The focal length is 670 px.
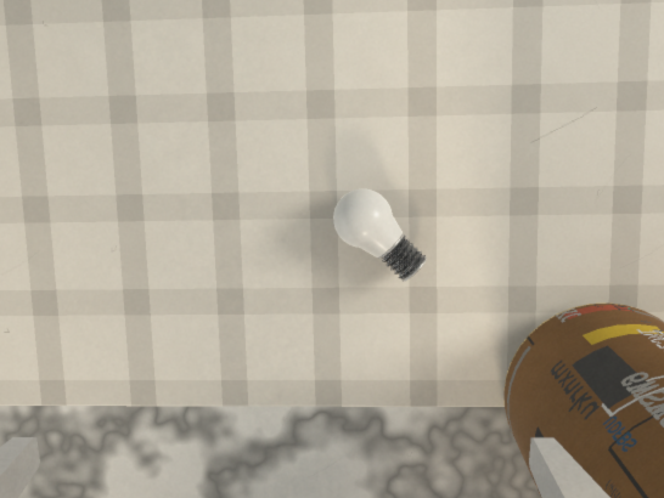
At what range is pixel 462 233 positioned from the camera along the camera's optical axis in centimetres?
23.0

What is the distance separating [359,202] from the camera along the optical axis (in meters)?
0.213

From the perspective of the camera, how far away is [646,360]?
17.3 cm

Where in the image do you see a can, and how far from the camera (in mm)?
(626, 409), 155 mm

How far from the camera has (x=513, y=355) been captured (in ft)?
0.774

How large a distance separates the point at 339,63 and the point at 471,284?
88 millimetres

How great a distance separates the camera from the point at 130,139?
0.759ft

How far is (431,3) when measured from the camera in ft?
0.712

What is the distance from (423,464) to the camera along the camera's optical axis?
0.246m

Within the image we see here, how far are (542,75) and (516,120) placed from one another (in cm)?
1.7

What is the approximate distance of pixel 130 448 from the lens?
0.829 feet

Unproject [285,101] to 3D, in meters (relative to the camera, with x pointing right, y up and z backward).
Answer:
(-0.016, 0.050, -0.226)

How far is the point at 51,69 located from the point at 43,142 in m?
0.025

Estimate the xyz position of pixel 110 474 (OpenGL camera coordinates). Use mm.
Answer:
(-84, -85, -255)

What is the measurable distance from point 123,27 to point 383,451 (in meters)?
0.176

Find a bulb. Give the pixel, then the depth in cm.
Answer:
[376, 231], 21.3 cm
